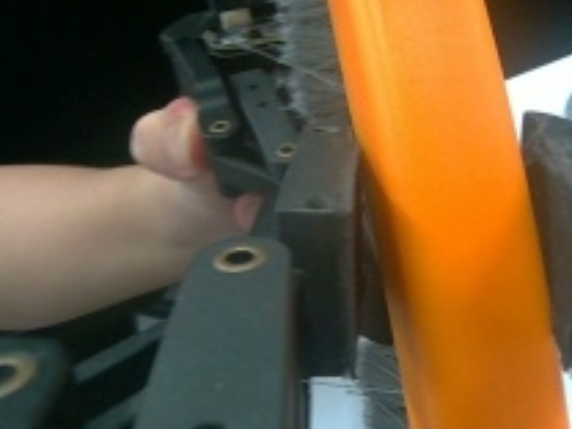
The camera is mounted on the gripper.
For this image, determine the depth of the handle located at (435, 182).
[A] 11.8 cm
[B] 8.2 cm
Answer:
[B] 8.2 cm
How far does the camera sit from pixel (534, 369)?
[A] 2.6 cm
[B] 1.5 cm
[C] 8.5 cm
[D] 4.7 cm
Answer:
[C] 8.5 cm
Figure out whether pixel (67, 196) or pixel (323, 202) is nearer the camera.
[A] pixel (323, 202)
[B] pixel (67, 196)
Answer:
[A] pixel (323, 202)
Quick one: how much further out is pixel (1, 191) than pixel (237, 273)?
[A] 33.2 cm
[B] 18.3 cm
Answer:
[A] 33.2 cm
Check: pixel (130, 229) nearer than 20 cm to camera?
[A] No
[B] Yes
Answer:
[A] No
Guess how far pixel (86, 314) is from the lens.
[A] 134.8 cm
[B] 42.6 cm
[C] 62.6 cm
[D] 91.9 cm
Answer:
[B] 42.6 cm
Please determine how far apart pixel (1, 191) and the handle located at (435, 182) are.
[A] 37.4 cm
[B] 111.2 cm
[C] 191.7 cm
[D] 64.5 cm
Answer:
[A] 37.4 cm
